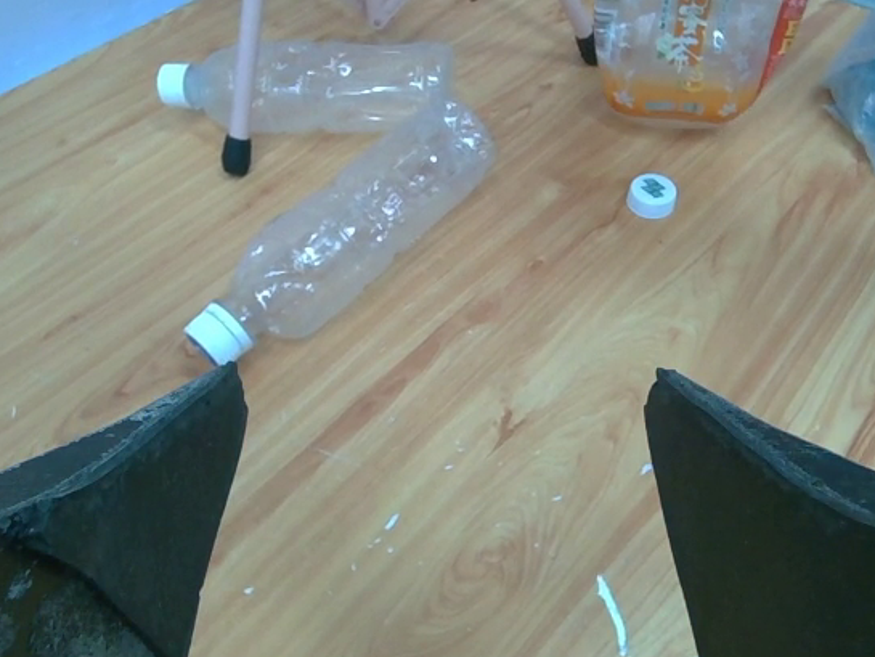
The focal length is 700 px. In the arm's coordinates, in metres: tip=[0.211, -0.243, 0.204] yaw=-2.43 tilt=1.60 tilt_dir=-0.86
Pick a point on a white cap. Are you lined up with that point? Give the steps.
White cap: at (215, 331)
Going straight down, the gripper lands at: (475, 635)
Offset right in the picture ~ -0.127 m
Offset up in the picture ~ 0.132 m
Picture right, in the arm's axes = (cos(yaw), sin(yaw)) = (cos(-2.43), sin(-2.43)) = (-0.757, -0.653)
Picture up, in the arm's axes = (-sin(yaw), cos(yaw)) = (0.653, -0.757)
Move = offset right * picture right + offset up * picture up = -0.127 * (-0.757, -0.653) + 0.132 * (0.653, -0.757) = (0.182, -0.017) m
Goal = tip + move = (0.211, -0.243) + (0.182, -0.017) = (0.393, -0.260) m
Length of the move = sqrt(0.182**2 + (-0.017)**2) = 0.183 m
Lined up (within 0.02 m)? 0.183 >= 0.02, so no
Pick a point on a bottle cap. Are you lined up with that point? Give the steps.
Bottle cap: at (172, 71)
Going straight down, the gripper lands at: (475, 635)
Offset right in the picture ~ -0.207 m
Offset up in the picture ~ 0.357 m
Picture right, in the arm's axes = (cos(yaw), sin(yaw)) = (cos(-2.43), sin(-2.43)) = (-0.757, -0.653)
Picture up, in the arm's axes = (-sin(yaw), cos(yaw)) = (0.653, -0.757)
Move = offset right * picture right + offset up * picture up = -0.207 * (-0.757, -0.653) + 0.357 * (0.653, -0.757) = (0.390, -0.135) m
Goal = tip + move = (0.211, -0.243) + (0.390, -0.135) = (0.601, -0.378) m
Length of the move = sqrt(0.390**2 + (-0.135)**2) = 0.413 m
Lined up (within 0.02 m)? 0.413 >= 0.02, so no
